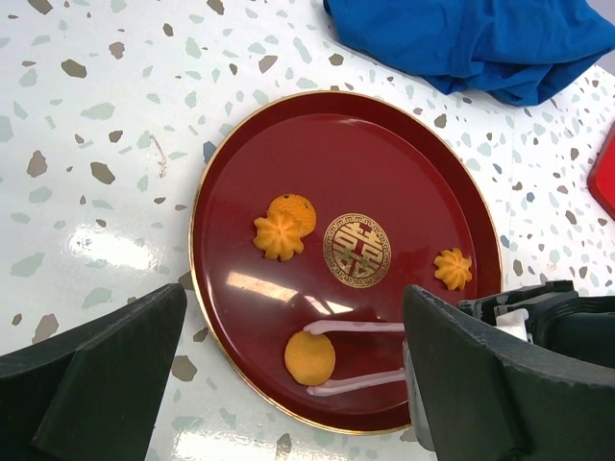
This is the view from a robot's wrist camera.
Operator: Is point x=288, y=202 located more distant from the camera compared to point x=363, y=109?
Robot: Nope.
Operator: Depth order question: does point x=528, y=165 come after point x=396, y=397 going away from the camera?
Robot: Yep.
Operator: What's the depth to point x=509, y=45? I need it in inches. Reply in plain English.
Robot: 15.8 inches or so.
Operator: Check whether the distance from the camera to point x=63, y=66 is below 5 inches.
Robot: Nope.
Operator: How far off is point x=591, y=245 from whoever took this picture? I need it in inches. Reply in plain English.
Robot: That's 18.8 inches.
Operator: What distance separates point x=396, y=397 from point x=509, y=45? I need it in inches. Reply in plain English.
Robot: Close to 15.1 inches.
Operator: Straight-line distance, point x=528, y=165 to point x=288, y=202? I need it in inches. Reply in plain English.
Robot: I get 13.2 inches.
